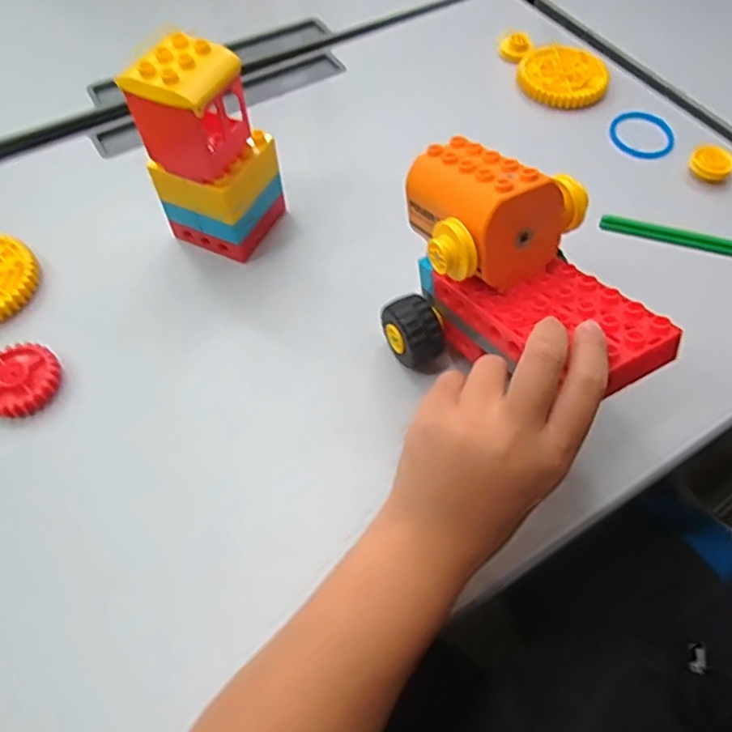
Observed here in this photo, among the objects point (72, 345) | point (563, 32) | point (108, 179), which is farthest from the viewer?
point (563, 32)

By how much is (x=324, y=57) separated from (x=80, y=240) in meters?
0.303

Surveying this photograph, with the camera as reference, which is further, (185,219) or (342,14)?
(342,14)

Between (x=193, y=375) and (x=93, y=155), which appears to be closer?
(x=193, y=375)

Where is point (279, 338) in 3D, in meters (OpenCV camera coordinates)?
(-0.060, -0.019, 0.406)

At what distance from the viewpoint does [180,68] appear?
13.01 inches

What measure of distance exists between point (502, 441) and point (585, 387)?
4.2 cm

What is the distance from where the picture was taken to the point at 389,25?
1.960 ft

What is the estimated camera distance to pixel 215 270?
0.432 metres

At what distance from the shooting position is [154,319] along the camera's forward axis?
0.411m

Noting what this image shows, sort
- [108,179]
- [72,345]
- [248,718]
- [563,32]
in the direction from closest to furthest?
1. [248,718]
2. [72,345]
3. [108,179]
4. [563,32]

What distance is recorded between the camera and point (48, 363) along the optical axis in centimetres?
37.4

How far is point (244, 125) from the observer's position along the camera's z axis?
0.384 m

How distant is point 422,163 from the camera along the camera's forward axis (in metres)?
0.339

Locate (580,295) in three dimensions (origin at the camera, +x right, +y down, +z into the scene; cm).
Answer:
(11.5, -3.7, 31.2)

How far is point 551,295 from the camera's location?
0.316m

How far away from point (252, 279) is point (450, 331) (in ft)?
0.510

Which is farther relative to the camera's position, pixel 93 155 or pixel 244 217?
pixel 93 155

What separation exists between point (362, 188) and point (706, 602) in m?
0.443

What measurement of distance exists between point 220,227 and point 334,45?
0.947ft

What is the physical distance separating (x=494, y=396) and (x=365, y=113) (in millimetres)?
368

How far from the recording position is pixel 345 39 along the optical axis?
58.9 centimetres

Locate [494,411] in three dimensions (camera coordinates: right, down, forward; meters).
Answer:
(0.056, 0.020, 0.253)
